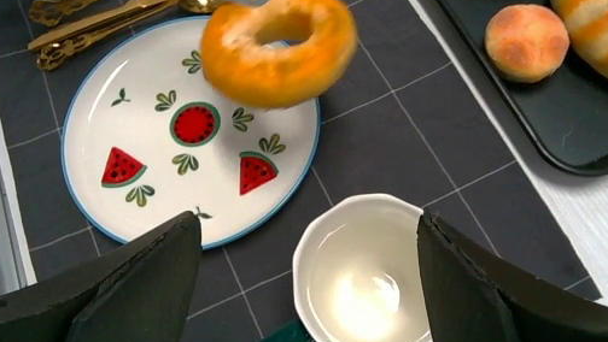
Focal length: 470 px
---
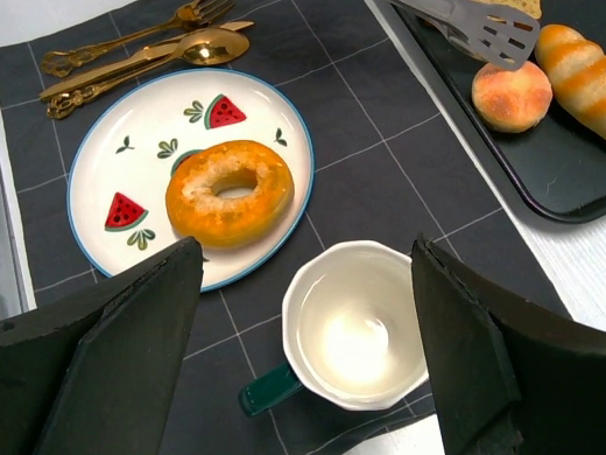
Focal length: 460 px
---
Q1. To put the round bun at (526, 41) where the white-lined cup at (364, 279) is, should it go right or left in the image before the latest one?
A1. left

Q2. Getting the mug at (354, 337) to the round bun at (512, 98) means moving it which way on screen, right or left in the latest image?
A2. right

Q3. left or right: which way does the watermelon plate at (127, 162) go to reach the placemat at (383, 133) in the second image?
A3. right

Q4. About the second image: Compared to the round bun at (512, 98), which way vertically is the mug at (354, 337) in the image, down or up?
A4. down

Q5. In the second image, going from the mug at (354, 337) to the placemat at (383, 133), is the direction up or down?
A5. up

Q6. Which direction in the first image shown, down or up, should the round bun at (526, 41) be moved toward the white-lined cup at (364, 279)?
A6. down

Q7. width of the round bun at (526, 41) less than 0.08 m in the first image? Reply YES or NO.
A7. YES

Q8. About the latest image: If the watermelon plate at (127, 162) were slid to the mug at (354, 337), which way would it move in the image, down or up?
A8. down

